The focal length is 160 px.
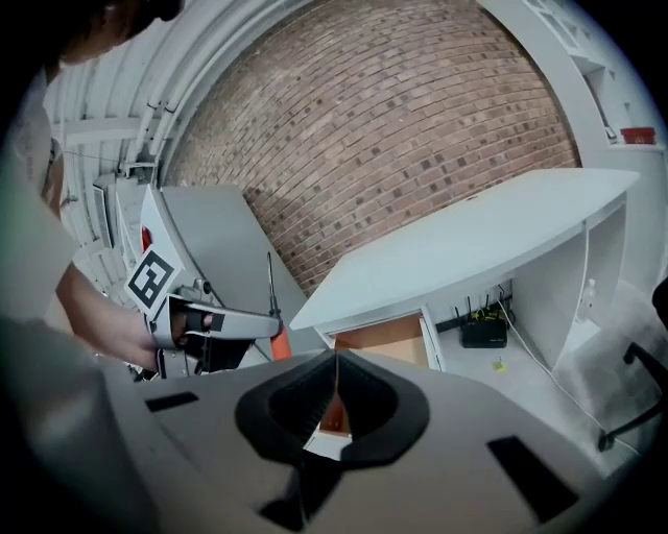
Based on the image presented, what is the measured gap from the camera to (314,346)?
93.7cm

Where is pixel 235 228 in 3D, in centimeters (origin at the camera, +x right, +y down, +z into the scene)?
(-55.6, -21.9, 75.7)

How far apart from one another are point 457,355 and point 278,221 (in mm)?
1346

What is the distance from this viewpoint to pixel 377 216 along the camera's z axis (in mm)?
793

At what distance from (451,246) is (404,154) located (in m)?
0.585

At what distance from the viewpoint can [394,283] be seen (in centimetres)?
34.7

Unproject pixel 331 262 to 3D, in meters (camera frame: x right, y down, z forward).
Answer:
(-0.036, -0.042, 0.974)

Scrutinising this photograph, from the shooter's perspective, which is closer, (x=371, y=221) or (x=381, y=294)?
(x=381, y=294)

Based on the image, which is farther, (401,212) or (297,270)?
(297,270)

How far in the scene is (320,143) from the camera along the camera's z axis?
0.705 m

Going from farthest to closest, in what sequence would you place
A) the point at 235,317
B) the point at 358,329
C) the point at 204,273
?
the point at 204,273 > the point at 358,329 > the point at 235,317

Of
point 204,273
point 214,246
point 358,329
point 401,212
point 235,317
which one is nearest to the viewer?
point 235,317

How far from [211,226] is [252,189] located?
1.434 ft

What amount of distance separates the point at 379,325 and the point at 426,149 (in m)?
0.820

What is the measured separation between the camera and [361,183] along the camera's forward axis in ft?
2.444

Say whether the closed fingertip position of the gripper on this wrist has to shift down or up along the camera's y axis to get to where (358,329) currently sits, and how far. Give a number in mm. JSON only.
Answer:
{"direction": "down", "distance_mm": 122}

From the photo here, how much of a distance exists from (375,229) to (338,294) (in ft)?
1.671

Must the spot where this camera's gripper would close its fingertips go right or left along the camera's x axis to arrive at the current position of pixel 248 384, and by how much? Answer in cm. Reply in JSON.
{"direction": "left", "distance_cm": 3.1}

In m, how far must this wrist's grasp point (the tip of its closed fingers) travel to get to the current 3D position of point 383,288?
0.269

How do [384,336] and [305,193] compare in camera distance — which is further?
[305,193]

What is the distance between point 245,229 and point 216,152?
0.770 metres

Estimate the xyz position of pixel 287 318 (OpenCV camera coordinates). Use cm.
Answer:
(-28.0, 28.0, 84.2)

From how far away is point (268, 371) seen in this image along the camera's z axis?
0.066 meters

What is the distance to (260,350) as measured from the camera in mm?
617

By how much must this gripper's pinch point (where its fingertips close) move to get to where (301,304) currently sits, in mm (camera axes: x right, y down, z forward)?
(-228, 176, 889)

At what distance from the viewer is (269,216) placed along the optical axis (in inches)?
37.73

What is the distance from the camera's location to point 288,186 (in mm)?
846
